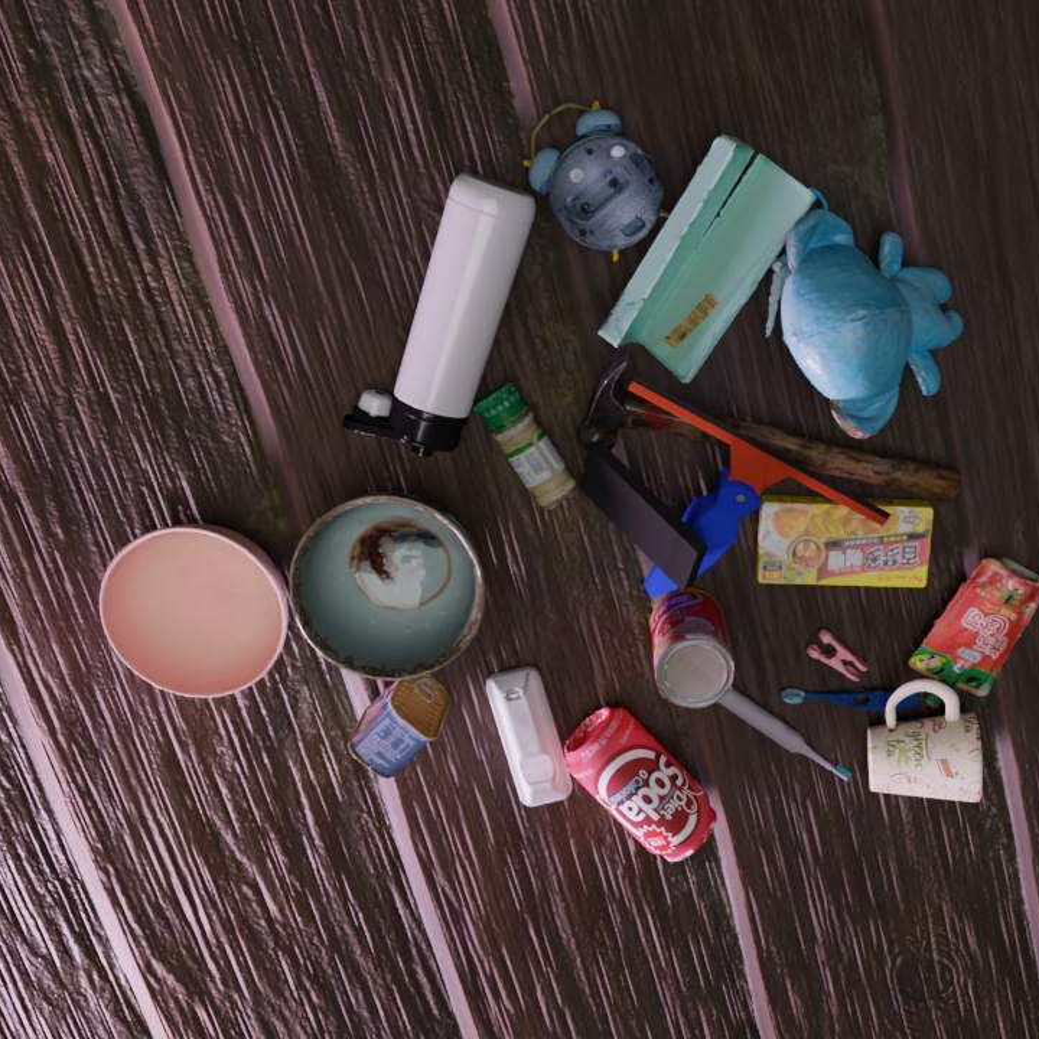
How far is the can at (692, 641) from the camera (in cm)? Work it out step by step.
Opposite edges: (692, 588), (692, 709)
Actual size ≈ 10.4 cm
Size in pixels = 709 - 588 = 121 px
Focal length ≈ 1320 px
Distance = focal length × actual size / size in pixels = 1320 × 10.4 / 121 = 113.5 cm
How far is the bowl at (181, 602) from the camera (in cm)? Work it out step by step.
Opposite edges: (99, 611), (289, 611)
Actual size ≈ 16.1 cm
Size in pixels = 289 - 99 = 190 px
Distance = focal length × actual size / size in pixels = 1320 × 16.1 / 190 = 111.9 cm
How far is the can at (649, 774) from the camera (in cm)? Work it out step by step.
Opposite edges: (579, 724), (701, 845)
Actual size ≈ 15.6 cm
Size in pixels = √((701 - 579)² + (845 - 724)²) = 172 px
Distance = focal length × actual size / size in pixels = 1320 × 15.6 / 172 = 119.7 cm
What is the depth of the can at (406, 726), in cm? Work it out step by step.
Opposite edges: (357, 759), (443, 684)
Actual size ≈ 9.9 cm
Size in pixels = √((443 - 357)² + (759 - 684)²) = 114 px
Distance = focal length × actual size / size in pixels = 1320 × 9.9 / 114 = 114.6 cm
